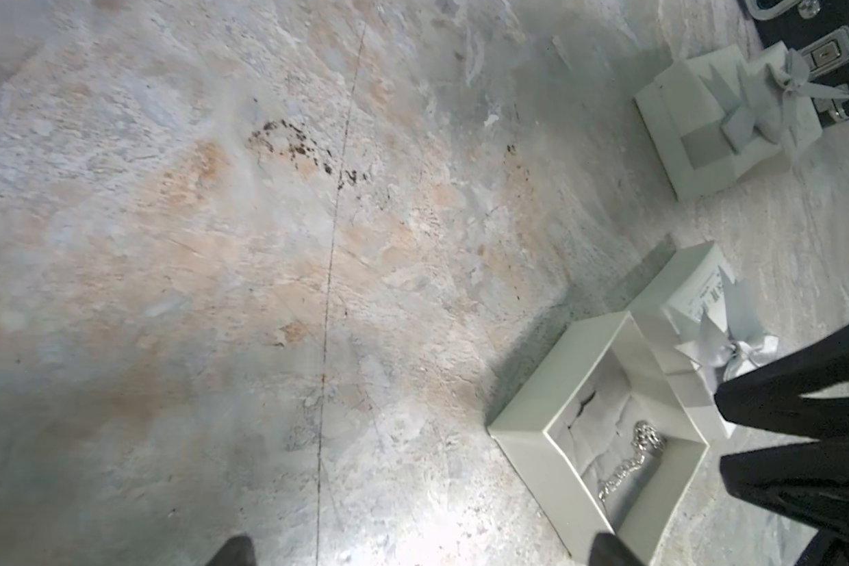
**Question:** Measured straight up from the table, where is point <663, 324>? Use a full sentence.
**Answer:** Relative to the table, the height of point <663, 324> is 2.0 cm.

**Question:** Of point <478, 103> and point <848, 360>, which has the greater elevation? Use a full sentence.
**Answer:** Of point <478, 103> and point <848, 360>, point <848, 360> is higher.

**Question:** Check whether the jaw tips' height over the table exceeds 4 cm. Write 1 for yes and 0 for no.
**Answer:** 1

